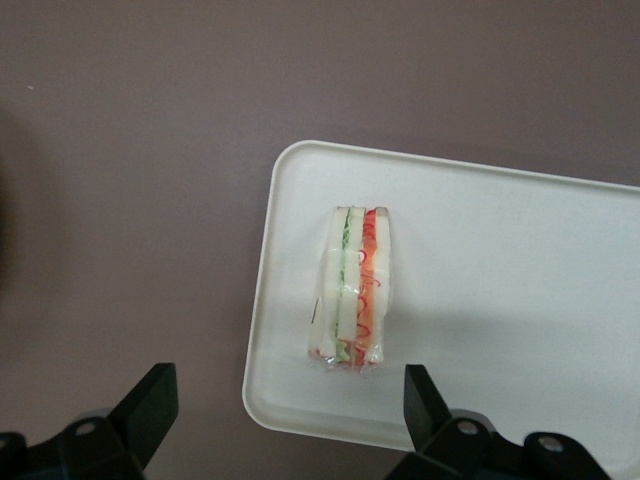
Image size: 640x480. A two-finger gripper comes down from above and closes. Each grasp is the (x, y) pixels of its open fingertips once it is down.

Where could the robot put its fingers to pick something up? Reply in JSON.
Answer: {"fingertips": [[295, 296], [406, 349]]}

